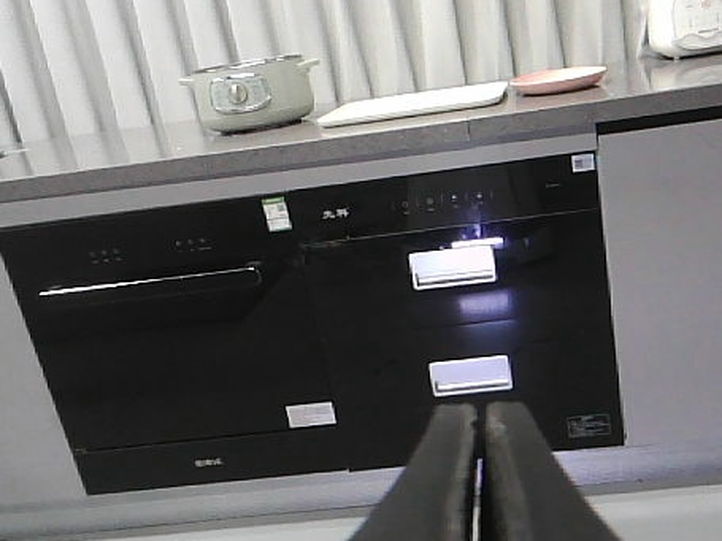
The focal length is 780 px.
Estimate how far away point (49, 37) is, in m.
2.053
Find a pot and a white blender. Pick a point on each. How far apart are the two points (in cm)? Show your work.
Pot: pixel (262, 92), depth: about 162.1 cm
White blender: pixel (692, 3), depth: about 171.6 cm
Gap across the image: about 93.3 cm
Depth gap = 171.6 - 162.1 = 9.5 cm
Distance = sqrt(gap across the image^2 + depth gap^2) = sqrt(93.3^2 + 9.5^2) = 93.8 cm
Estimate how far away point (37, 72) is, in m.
2.117
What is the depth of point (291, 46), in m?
2.009
